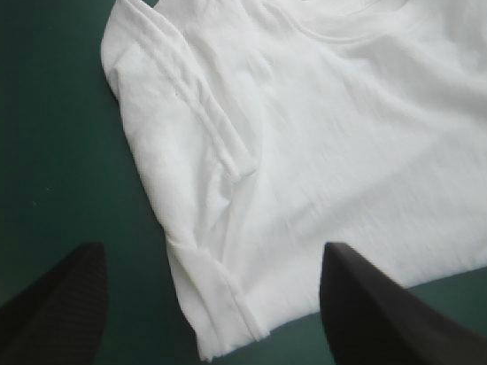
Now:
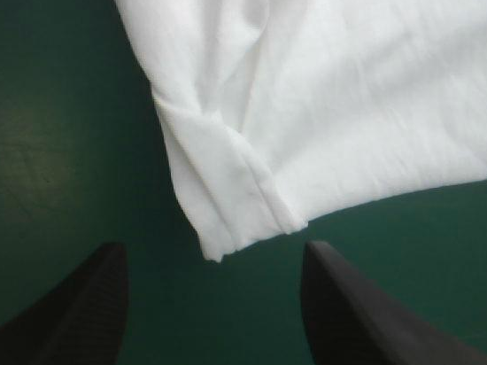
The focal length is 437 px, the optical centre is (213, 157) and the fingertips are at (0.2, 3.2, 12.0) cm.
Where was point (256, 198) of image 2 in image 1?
[234, 309]
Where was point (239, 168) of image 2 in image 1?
[221, 285]
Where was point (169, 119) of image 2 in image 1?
[178, 252]
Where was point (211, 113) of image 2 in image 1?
[203, 248]
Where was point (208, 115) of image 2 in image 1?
[201, 249]
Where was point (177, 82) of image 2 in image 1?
[182, 231]
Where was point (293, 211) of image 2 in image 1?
[259, 321]
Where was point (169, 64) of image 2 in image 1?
[178, 220]
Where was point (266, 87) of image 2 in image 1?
[234, 234]
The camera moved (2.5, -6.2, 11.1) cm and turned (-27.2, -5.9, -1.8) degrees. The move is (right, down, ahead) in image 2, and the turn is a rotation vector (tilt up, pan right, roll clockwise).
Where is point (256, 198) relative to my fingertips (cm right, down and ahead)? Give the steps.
Match in image 1: (234, 309)
Lens distortion: small
With the camera's turn undone = (234, 309) rotated by (27.2, 5.9, 1.8) degrees = (277, 97)
Shift in y = 97 - 198 = -101 px
Pixels from centre = 97 - 157 = -60 px
Depth = (focal length * move down - pixels from centre * move ahead) / shift = (437 * (-6.2) - (-60) * 11.1) / (-101) = (-2709.4 - (-666)) / (-101) = -2043.4 / (-101) = 20.2 cm
Right of the camera = (x - centre x) * depth / focal length = (256 - 213) * 20.2 / 437 = 2.0 cm
Down from the camera = (y - centre y) * depth / focal length = (198 - 157) * 20.2 / 437 = 1.9 cm
Offset = (right, down, depth) - fingertips = (2.0, 1.9, 20.2) - (0.2, 3.2, 12.0) = (1.8, -1.3, 8.2) cm
Would the fingertips close on that exact spot? no
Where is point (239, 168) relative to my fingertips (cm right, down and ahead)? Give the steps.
Match in image 1: (221, 285)
Lens distortion: small
With the camera's turn undone = (221, 285) rotated by (27.2, 5.9, 1.8) degrees = (266, 74)
Shift in y = 74 - 168 = -94 px
Pixels from centre = 74 - 157 = -83 px
Depth = (focal length * move down - pixels from centre * move ahead) / shift = (437 * (-6.2) - (-83) * 11.1) / (-94) = (-2709.4 - (-921.3)) / (-94) = -1788.1 / (-94) = 19.0 cm
Right of the camera = (x - centre x) * depth / focal length = (239 - 213) * 19.0 / 437 = 1.1 cm
Down from the camera = (y - centre y) * depth / focal length = (168 - 157) * 19.0 / 437 = 0.5 cm
Offset = (right, down, depth) - fingertips = (1.1, 0.5, 19.0) - (0.2, 3.2, 12.0) = (0.9, -2.7, 7.0) cm
Would the fingertips close on that exact spot? no
